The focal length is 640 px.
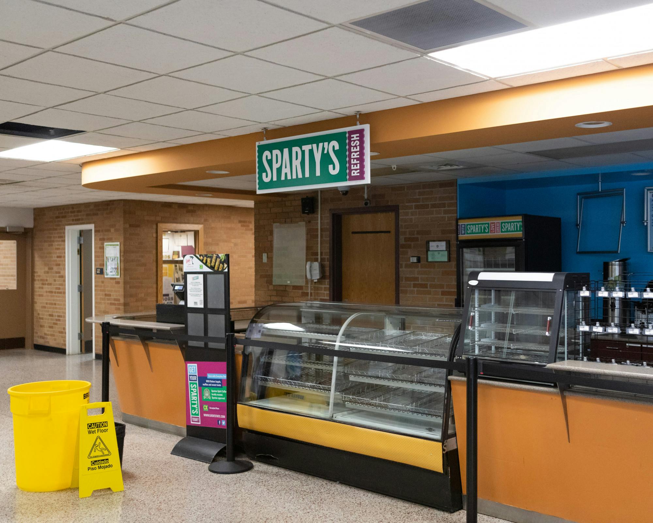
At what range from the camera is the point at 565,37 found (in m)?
2.85

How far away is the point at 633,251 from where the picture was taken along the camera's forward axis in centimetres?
615

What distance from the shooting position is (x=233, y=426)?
4.36 m

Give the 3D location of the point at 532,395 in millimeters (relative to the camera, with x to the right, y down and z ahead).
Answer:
(1044, 679, 3258)

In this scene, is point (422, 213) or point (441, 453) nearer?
point (441, 453)

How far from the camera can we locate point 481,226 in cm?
626

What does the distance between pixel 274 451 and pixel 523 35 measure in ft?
9.75

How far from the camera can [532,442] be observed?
328 centimetres

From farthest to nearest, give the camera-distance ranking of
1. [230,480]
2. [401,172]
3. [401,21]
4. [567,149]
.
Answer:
[401,172]
[567,149]
[230,480]
[401,21]

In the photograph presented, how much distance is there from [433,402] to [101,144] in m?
3.43

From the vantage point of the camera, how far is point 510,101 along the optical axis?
144 inches

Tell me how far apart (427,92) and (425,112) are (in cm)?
28

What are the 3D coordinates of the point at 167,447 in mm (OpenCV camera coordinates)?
(-1198, 1397, 4828)

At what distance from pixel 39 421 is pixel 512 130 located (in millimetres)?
3303

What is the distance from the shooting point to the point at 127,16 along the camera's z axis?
255 cm

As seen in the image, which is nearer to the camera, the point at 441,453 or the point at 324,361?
the point at 441,453

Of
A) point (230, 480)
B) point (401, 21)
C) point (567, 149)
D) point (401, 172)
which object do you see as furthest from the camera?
point (401, 172)

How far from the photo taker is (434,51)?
2.99 meters

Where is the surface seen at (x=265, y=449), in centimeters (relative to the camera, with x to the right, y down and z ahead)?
(-42, 128, 436)

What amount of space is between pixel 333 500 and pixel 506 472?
1.00 m

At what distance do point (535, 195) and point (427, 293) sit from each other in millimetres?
1547

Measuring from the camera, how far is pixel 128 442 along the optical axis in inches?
195

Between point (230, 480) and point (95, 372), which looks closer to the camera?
point (230, 480)
